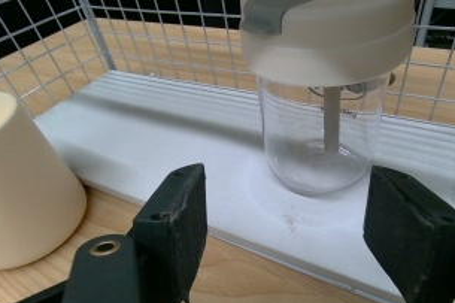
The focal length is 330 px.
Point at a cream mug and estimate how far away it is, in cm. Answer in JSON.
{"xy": [14, 188], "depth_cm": 18.8}
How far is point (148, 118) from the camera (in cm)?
30.3
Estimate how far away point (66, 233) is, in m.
0.23
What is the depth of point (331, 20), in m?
0.13
